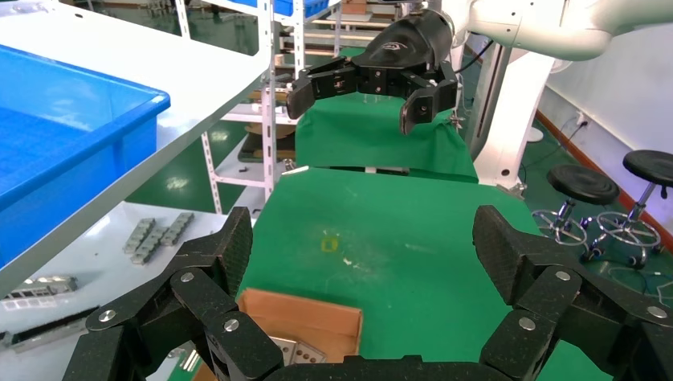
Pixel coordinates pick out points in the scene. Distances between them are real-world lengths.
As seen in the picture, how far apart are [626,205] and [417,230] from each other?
235.5cm

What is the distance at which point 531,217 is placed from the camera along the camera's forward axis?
2.543ft

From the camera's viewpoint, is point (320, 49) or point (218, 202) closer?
point (218, 202)

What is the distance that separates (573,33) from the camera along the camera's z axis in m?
0.512

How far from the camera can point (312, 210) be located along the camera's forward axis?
77.1 centimetres

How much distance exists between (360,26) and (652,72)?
8.264 feet

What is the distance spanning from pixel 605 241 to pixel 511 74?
3.794ft

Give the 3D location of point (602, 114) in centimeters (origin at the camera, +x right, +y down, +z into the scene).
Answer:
(198.0, -56.4, 257.4)

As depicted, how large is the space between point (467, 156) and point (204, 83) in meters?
1.043

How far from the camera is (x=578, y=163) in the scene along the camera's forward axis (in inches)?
110.80

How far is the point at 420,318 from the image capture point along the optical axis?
55.3 cm

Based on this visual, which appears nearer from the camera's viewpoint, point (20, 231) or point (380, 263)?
point (20, 231)

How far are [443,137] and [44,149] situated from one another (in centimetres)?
120.9

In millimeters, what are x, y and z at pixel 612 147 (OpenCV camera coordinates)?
(1972, -307, 2471)

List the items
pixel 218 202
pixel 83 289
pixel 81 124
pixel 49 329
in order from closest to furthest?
1. pixel 81 124
2. pixel 49 329
3. pixel 83 289
4. pixel 218 202

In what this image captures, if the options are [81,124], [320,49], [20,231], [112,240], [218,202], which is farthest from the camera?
[320,49]

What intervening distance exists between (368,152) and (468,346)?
0.961 m

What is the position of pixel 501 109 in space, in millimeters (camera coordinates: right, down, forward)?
(829, -405, 1750)

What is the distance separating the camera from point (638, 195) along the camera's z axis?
7.325ft

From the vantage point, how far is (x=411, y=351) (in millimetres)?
505

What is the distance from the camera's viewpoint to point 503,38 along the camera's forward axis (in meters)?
0.550

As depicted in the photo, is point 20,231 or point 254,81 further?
point 254,81

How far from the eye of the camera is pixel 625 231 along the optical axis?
1.953m
